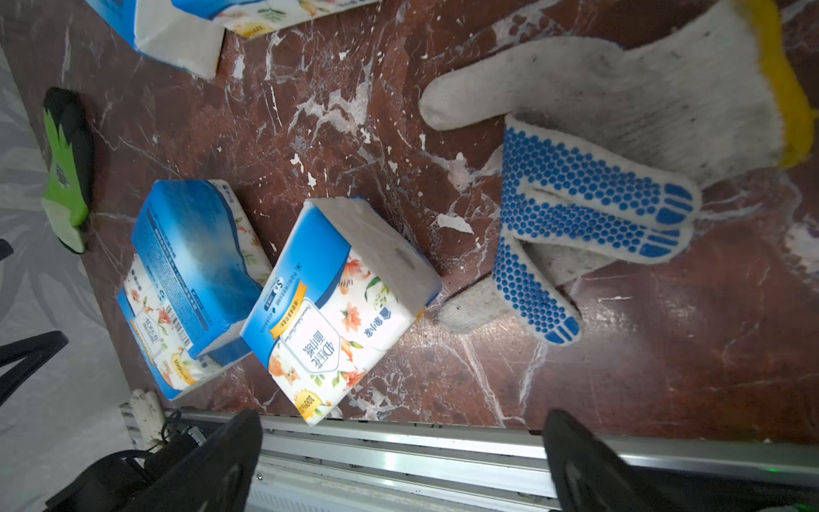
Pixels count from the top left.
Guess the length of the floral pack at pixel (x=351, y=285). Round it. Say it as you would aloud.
thirteen centimetres
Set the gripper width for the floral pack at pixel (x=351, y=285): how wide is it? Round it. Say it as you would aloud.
nine centimetres
